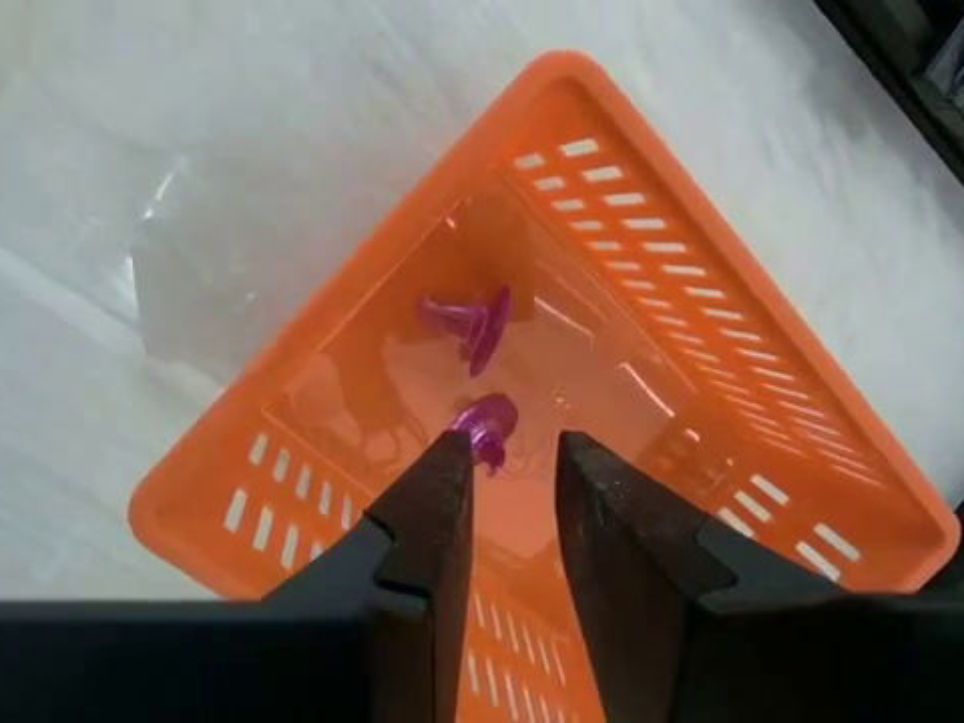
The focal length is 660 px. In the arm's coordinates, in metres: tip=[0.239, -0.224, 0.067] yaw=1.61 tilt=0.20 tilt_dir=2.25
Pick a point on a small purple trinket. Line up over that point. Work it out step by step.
Small purple trinket: pixel (491, 418)
Where the gripper would land: (463, 367)
Offset right in the image: about 0.008 m
Offset up in the image: about -0.015 m
Image right, in the arm's axes = (cos(yaw), sin(yaw)) = (cos(1.61), sin(1.61)) = (-0.039, 0.999)
Image up, in the arm's axes = (-sin(yaw), cos(yaw)) = (-0.999, -0.039)
Move = offset right * image right + offset up * image up = 0.008 * (-0.039, 0.999) + (-0.015) * (-0.999, -0.039) = (0.015, 0.009) m
Goal = tip + move = (0.239, -0.224) + (0.015, 0.009) = (0.254, -0.215) m
Distance to move = sqrt(0.015^2 + 0.009^2) = 0.017 m
Lined up already (within 0.02 m)? 0.017 < 0.02, so yes
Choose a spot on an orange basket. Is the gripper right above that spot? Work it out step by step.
Orange basket: pixel (663, 358)
Where the gripper would land: (463, 367)
Offset right in the image: about 0.059 m
Offset up in the image: about 0.000 m
Image right, in the arm's axes = (cos(yaw), sin(yaw)) = (cos(1.61), sin(1.61)) = (-0.039, 0.999)
Image up, in the arm's axes = (-sin(yaw), cos(yaw)) = (-0.999, -0.039)
Move = offset right * image right + offset up * image up = 0.059 * (-0.039, 0.999) + 0.000 * (-0.999, -0.039) = (-0.002, 0.059) m
Goal = tip + move = (0.239, -0.224) + (-0.002, 0.059) = (0.237, -0.165) m
Distance to move = sqrt((-0.002)^2 + 0.059^2) = 0.059 m
Lined up (within 0.02 m)? 0.059 >= 0.02, so no
